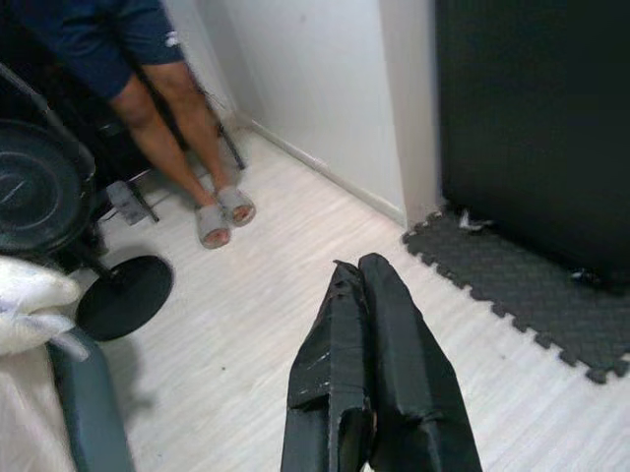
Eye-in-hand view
point (371, 220) distance from lens	1.159 metres
point (314, 277) depth estimate	1.059 metres
lens-to-point (458, 243) distance	1.005 metres
line length point (371, 220) to point (314, 277)	0.245 metres
nearer of point (157, 16) and point (169, 450)	point (169, 450)
distance camera to point (408, 26)	0.766 metres
